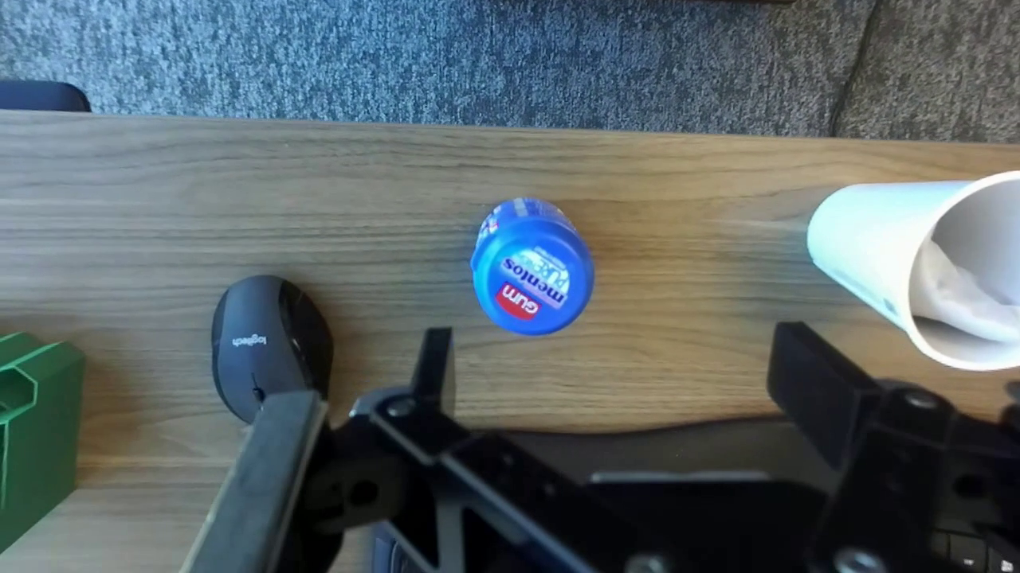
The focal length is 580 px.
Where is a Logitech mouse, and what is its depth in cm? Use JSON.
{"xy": [271, 329], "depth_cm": 33.7}
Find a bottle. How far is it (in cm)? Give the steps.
Pixel: (532, 269)
Opposite edges: (478, 299), (579, 236)
Span in pixels = √((579 - 478)² + (299 - 236)²) = 119 px
True span ≈ 5.3 cm
Depth = focal length × true span / span in pixels = 580 × 5.3 / 119 = 25.8 cm
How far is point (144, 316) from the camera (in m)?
0.370
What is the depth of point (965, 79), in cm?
102.6
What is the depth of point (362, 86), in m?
1.036
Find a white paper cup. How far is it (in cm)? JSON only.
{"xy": [872, 224], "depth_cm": 28.6}
